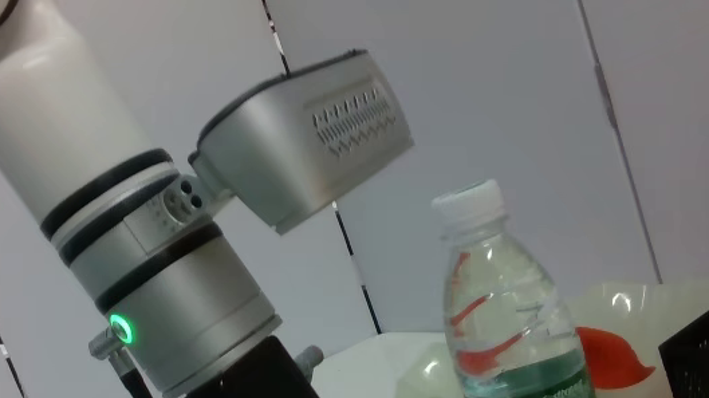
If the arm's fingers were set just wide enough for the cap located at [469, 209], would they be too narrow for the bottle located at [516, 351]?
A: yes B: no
A
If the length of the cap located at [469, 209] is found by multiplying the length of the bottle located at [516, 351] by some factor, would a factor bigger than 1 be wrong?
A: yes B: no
A
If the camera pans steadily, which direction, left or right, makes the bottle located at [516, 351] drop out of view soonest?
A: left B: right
A
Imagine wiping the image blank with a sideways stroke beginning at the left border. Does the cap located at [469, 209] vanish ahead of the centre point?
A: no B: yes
A
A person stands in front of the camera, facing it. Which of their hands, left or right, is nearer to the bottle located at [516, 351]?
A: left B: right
A
